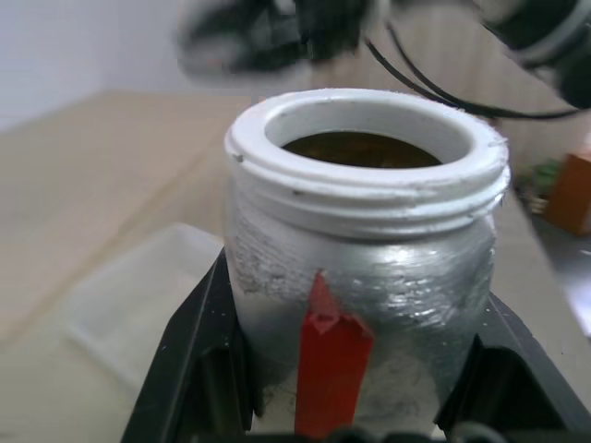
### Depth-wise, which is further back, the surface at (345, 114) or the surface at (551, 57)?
Checking the surface at (345, 114) against the surface at (551, 57), the farther from the camera turns out to be the surface at (551, 57).

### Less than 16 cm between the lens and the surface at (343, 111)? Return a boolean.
True

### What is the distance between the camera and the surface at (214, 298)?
Looking through the camera, the surface at (214, 298) is about 6.8 cm away.

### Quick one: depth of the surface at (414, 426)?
The photo places the surface at (414, 426) at a depth of 6.4 cm.

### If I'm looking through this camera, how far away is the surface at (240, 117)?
The surface at (240, 117) lies at roughly 6.2 cm from the camera.

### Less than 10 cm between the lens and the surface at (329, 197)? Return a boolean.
True

